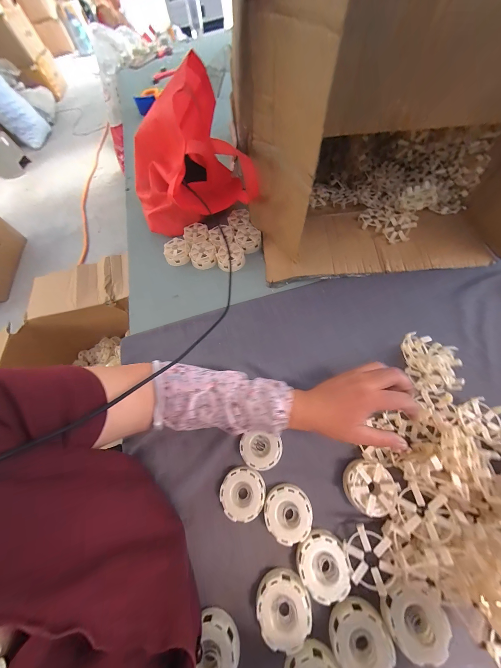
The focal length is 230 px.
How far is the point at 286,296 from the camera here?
0.49 metres

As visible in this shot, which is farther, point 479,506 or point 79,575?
point 479,506

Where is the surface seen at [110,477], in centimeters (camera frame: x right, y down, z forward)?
(-14.8, 15.2, 24.0)

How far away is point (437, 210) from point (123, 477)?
77.9cm

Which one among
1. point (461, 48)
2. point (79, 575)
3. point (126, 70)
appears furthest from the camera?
point (126, 70)

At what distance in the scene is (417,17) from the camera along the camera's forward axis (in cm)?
31.0

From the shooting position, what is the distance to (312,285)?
49.4cm

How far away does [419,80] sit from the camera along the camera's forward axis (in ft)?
1.22

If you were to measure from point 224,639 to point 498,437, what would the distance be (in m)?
0.45

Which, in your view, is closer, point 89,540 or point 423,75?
point 89,540

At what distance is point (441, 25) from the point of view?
32.2cm

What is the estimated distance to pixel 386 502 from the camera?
0.30m

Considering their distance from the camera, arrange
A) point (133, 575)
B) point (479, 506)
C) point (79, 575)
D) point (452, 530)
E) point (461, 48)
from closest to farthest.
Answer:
point (79, 575), point (133, 575), point (452, 530), point (479, 506), point (461, 48)

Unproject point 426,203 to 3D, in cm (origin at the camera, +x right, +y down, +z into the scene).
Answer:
(36.1, -26.8, 46.6)

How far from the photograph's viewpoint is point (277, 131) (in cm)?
36.2

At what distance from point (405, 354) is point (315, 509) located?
0.29 meters

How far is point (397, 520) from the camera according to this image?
0.29m

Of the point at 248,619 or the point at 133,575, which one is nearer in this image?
the point at 133,575

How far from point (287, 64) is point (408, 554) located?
63.3 centimetres

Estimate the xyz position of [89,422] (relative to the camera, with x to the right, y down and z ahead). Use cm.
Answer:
(-16.1, 8.9, 22.7)

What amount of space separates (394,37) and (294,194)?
0.23m

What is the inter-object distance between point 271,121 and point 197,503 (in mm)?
613

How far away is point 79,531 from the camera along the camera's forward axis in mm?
194
